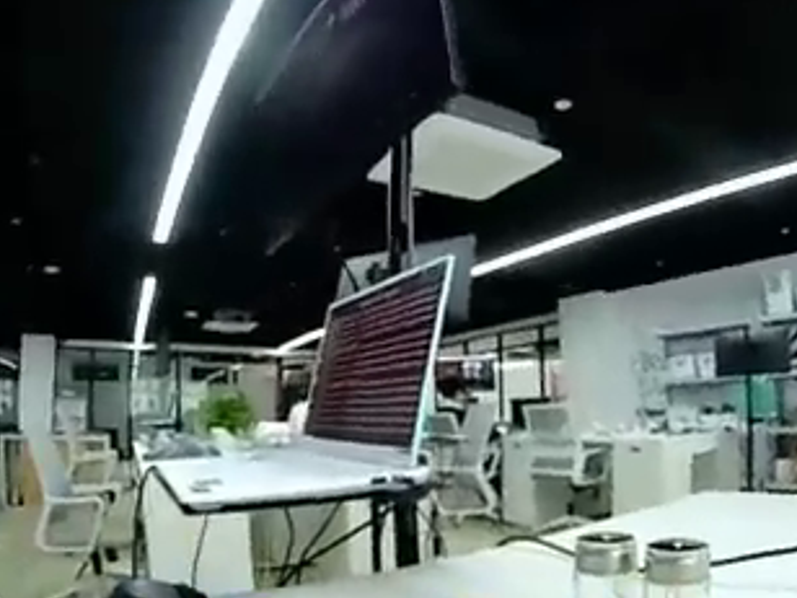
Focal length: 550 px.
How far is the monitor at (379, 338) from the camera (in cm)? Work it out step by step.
True span ≈ 21.9 cm
Endpoints: (362, 442), (390, 279)
Span in pixels = √((390 − 362)² + (442 − 279)²) = 165 px
Distance from the camera = focal length × true span ÷ span in pixels = 550 × 21.9 ÷ 165 = 73.0 cm
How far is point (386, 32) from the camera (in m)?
0.550
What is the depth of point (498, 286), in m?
5.497
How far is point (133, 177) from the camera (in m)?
3.340
